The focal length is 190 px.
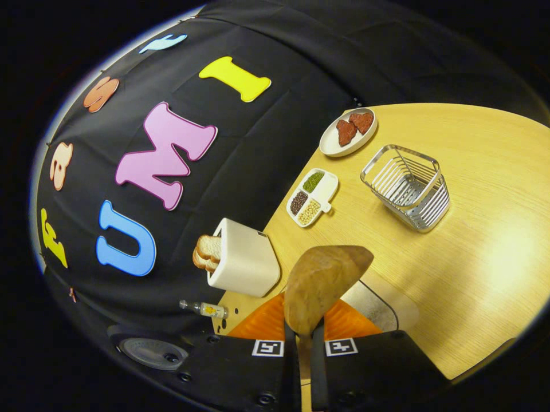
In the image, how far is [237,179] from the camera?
2.167 ft

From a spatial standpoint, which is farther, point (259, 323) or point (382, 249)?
point (382, 249)

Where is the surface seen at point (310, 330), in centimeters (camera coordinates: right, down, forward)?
(1.6, 7.6, 7.6)

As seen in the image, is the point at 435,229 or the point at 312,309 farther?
the point at 435,229

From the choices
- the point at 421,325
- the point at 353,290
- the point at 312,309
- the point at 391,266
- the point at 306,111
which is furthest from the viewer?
the point at 306,111

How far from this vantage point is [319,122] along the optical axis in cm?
70.7

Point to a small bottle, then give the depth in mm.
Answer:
[203,309], 524 mm

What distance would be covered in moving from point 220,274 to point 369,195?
37.1cm

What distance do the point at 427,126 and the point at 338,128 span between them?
0.293 metres

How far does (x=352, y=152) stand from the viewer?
416mm

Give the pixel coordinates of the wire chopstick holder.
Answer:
(408, 186)

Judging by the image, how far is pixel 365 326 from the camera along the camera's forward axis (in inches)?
2.74

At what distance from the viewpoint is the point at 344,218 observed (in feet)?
1.157

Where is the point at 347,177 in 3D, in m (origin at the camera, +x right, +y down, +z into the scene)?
(0.168, -0.078, 0.402)

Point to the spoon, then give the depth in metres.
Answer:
(323,280), 0.083 metres

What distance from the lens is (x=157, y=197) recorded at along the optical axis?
0.570 m

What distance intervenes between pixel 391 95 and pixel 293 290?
3.114 feet

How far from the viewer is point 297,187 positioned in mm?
579

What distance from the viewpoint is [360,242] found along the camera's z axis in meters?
0.292

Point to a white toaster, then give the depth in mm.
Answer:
(240, 257), 384 mm

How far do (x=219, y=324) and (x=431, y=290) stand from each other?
2.488ft
